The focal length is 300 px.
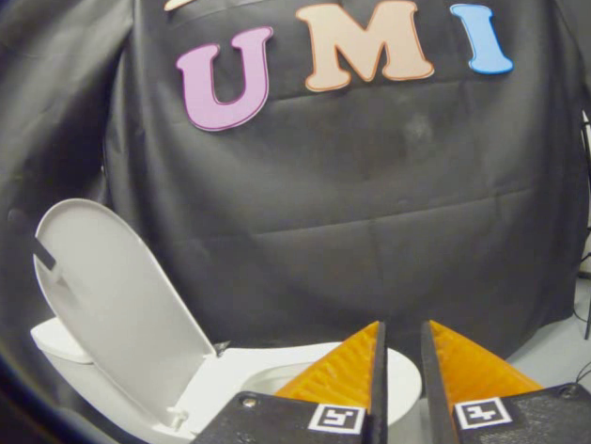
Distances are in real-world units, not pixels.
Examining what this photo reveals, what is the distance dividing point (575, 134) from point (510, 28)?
46.0 cm

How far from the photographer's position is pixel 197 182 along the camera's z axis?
0.73 meters

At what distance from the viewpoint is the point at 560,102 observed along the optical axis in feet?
1.87

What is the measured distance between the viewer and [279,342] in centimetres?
79.2

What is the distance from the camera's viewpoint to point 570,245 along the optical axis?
0.73 meters

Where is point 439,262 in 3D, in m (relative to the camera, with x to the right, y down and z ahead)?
(0.338, 0.121, 0.668)

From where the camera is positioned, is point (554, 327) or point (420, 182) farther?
point (554, 327)

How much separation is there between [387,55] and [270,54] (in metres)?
0.30

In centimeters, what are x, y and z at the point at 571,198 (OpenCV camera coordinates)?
(87.0, -6.2, 67.1)

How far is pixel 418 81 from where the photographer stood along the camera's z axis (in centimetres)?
60.6

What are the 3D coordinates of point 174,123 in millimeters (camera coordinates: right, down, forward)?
(-346, -271, 723)

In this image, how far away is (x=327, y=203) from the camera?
26.89 inches

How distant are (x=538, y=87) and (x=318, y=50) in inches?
23.88

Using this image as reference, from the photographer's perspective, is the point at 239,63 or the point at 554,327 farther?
the point at 554,327

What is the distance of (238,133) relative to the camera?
2.270 feet

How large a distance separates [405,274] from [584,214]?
73.3 centimetres

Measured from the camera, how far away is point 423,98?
613mm

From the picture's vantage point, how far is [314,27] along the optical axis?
617 mm

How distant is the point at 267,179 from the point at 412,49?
0.51 metres

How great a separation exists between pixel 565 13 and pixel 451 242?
1.04 meters
